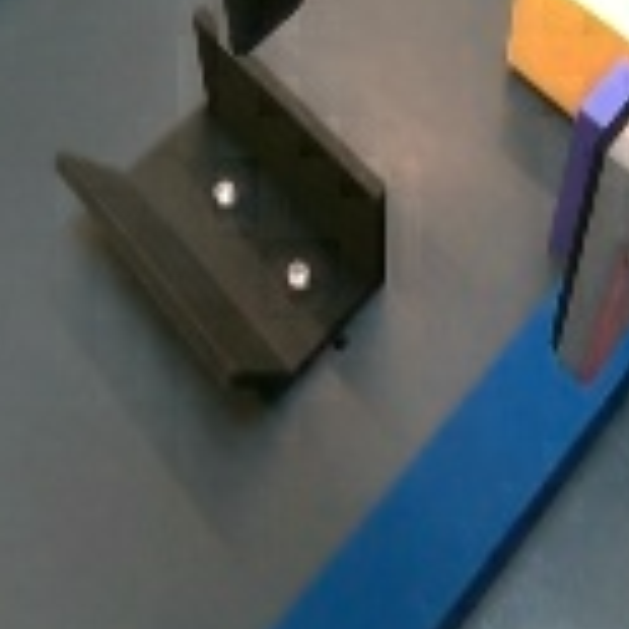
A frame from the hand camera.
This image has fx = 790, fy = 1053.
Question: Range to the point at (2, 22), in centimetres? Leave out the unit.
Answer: 45

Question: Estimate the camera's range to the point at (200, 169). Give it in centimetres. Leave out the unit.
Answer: 38

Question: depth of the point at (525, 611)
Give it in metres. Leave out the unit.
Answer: 0.29

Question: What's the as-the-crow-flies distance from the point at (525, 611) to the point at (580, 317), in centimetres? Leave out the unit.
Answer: 19

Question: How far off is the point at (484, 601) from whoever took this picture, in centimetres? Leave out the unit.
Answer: 29

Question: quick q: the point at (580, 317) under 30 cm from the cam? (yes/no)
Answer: Yes

